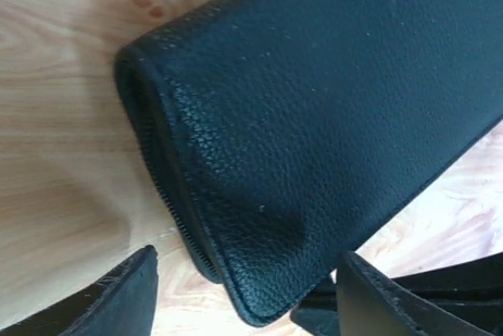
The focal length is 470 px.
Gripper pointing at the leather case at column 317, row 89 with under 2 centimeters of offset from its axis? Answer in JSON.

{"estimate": false}

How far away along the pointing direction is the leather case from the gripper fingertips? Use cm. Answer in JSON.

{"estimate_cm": 3.6}

